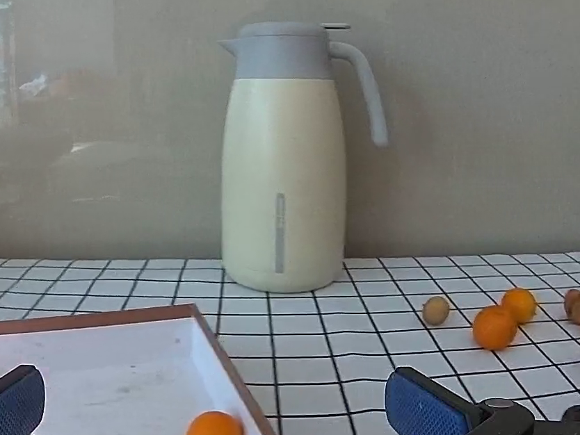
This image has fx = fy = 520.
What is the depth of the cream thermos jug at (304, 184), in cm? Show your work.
Physical size ≈ 26.6 cm
Edges: (304, 23), (305, 291)
Apparent size = √((305 − 304)² + (291 − 23)²) = 268 px
Depth = focal length × physical size / apparent size = 520 × 26.6 / 268 = 51.6 cm
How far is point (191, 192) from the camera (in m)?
0.64
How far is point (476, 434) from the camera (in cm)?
8.0
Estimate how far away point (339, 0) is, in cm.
56.4
